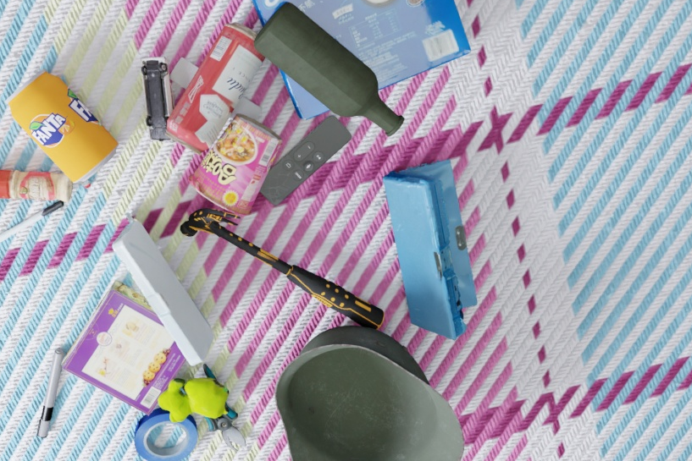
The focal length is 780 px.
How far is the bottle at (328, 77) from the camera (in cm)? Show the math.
Edge pixels: (268, 20), (399, 129)
True size across the line of sight ≈ 20.9 cm
Apparent size = √((399 - 268)² + (129 - 20)²) = 170 px
Depth = focal length · true size / apparent size = 780 · 20.9 / 170 = 95.9 cm
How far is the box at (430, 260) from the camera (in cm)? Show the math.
Edge pixels: (419, 165), (452, 339)
True size across the line of sight ≈ 24.6 cm
Apparent size = √((452 - 419)² + (339 - 165)²) = 177 px
Depth = focal length · true size / apparent size = 780 · 24.6 / 177 = 108.4 cm
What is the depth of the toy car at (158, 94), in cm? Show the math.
Edge pixels: (154, 57), (161, 141)
True size across the line of sight ≈ 11.1 cm
Apparent size = √((161 - 154)² + (141 - 57)²) = 84 px
Depth = focal length · true size / apparent size = 780 · 11.1 / 84 = 103.1 cm
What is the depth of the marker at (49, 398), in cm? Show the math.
Edge pixels: (61, 348), (41, 438)
True size across the line of sight ≈ 13.5 cm
Apparent size = √((61 - 41)² + (438 - 348)²) = 92 px
Depth = focal length · true size / apparent size = 780 · 13.5 / 92 = 114.5 cm
